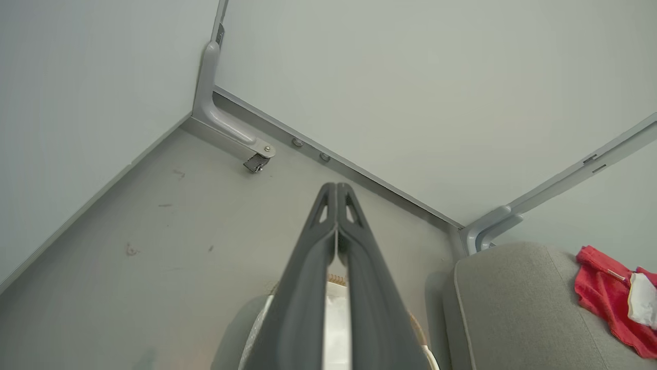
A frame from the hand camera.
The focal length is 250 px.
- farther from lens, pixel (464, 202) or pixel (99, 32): pixel (464, 202)
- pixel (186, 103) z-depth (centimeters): 51.2
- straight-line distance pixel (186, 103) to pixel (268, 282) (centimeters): 40.8
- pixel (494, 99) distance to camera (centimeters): 57.8
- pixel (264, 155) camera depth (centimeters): 61.4
